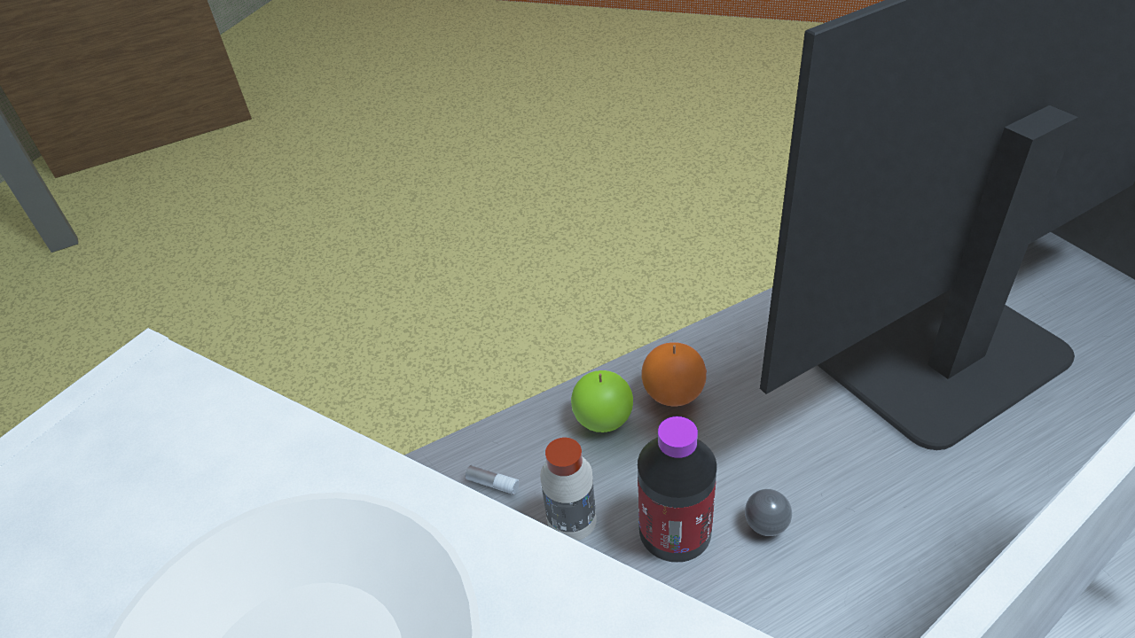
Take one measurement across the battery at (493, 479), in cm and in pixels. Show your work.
Actual size ≈ 5.1 cm
Edge pixels: (467, 471), (517, 487)
Size in pixels = √((517 − 467)² + (487 − 471)²) = 52 px
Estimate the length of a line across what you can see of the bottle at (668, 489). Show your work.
Actual size ≈ 6.1 cm
Edge pixels: (637, 489), (715, 489)
Size in pixels = 715 − 637 = 78 px
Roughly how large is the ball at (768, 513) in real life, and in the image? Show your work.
Actual size ≈ 3.8 cm
Edge pixels: (768, 489), (768, 535)
Size in pixels = 535 − 489 = 46 px
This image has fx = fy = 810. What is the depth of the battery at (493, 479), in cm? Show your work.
Distance from the camera = focal length × actual size / size in pixels = 810 × 5.1 / 52 = 79.4 cm
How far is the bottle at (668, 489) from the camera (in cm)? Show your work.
Distance from the camera = focal length × actual size / size in pixels = 810 × 6.1 / 78 = 63.3 cm
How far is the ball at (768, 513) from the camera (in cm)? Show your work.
Distance from the camera = focal length × actual size / size in pixels = 810 × 3.8 / 46 = 66.9 cm
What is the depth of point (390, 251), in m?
2.610
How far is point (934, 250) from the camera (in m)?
0.697
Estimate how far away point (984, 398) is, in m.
0.787
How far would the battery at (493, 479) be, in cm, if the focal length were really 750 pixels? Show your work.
Distance from the camera = focal length × actual size / size in pixels = 750 × 5.1 / 52 = 73.6 cm
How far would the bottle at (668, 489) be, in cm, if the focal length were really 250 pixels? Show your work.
Distance from the camera = focal length × actual size / size in pixels = 250 × 6.1 / 78 = 19.6 cm
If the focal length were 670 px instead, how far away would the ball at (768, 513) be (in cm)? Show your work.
Distance from the camera = focal length × actual size / size in pixels = 670 × 3.8 / 46 = 55.3 cm
